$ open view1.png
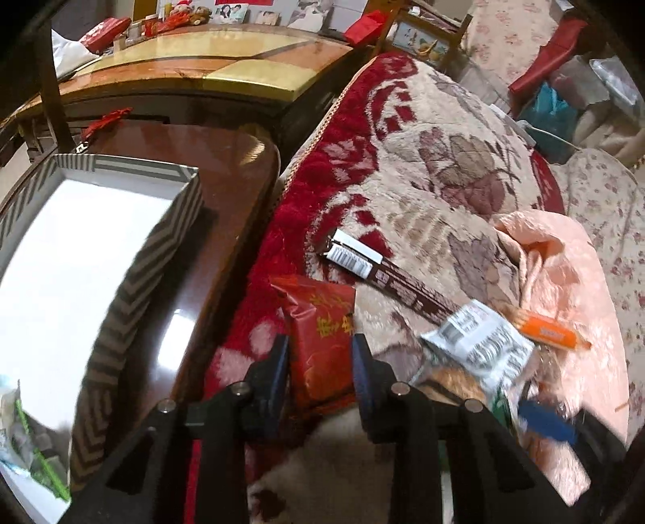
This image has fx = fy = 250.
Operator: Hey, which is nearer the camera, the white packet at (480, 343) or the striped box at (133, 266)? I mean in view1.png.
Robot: the striped box
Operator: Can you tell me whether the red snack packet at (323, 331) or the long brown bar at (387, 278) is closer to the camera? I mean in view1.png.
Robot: the red snack packet
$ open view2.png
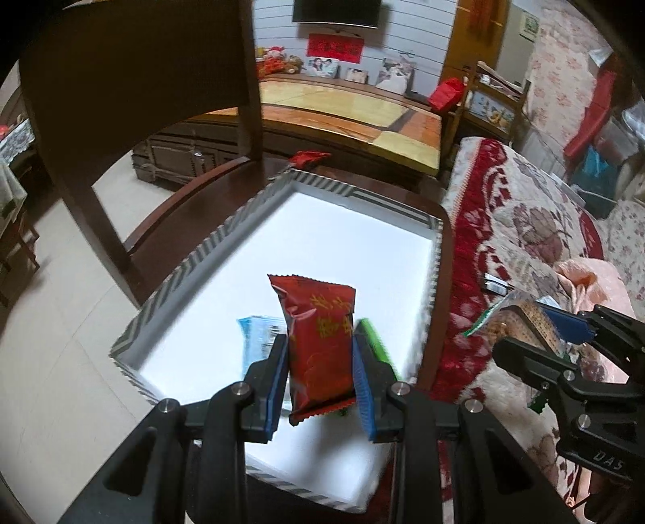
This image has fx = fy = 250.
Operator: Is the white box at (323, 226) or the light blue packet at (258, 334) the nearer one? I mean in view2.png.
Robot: the light blue packet
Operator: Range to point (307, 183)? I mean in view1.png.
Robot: 23.8 cm
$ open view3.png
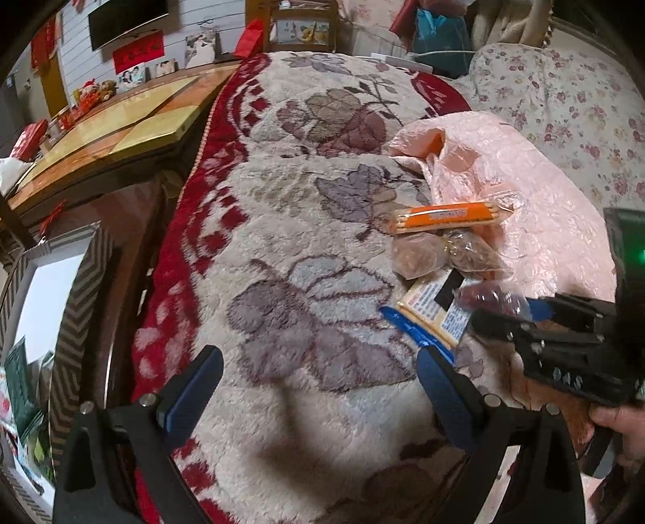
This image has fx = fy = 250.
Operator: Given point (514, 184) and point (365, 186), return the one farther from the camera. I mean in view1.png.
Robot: point (514, 184)
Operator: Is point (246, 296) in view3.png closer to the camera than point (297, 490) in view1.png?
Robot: no
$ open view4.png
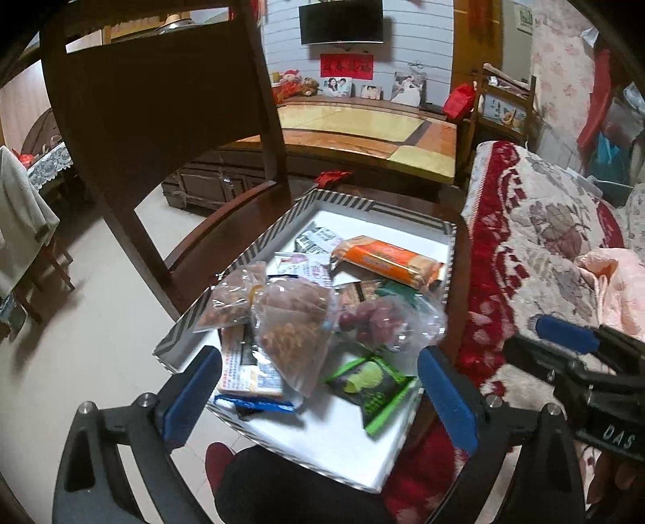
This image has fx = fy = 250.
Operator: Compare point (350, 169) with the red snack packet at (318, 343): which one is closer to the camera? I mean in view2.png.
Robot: the red snack packet at (318, 343)
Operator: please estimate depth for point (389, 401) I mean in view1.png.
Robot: 7.4 cm
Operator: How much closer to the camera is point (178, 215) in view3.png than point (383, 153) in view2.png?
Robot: 23.8 cm
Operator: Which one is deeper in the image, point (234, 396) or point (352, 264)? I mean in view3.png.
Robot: point (352, 264)
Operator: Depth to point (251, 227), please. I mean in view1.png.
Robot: 17.9 cm
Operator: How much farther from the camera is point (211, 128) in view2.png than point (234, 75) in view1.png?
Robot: 37.9 cm
